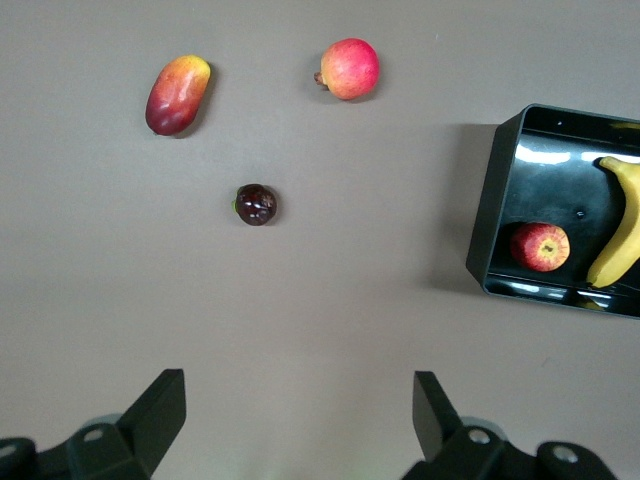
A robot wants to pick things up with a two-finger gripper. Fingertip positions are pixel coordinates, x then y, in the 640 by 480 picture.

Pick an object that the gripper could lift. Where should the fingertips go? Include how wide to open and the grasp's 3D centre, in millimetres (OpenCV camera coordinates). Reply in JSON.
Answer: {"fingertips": [[315, 67], [381, 73]], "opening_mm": 90, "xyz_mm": [34, -234, 520]}

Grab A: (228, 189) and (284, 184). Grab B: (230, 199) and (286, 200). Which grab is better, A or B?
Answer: B

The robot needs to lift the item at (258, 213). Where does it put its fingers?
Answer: [[249, 177], [266, 230]]

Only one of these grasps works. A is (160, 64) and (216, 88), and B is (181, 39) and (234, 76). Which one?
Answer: A

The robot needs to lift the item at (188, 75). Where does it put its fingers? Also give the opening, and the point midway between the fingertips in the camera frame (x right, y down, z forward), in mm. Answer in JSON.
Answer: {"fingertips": [[157, 72], [208, 111]], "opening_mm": 90, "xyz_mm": [-200, -217, 550]}

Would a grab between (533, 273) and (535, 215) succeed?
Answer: Yes

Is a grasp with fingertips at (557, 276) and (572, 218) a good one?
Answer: No

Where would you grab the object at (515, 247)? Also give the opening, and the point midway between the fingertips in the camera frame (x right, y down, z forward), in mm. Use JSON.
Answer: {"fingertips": [[521, 273], [546, 215]], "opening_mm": 88, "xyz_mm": [301, 1, 550]}

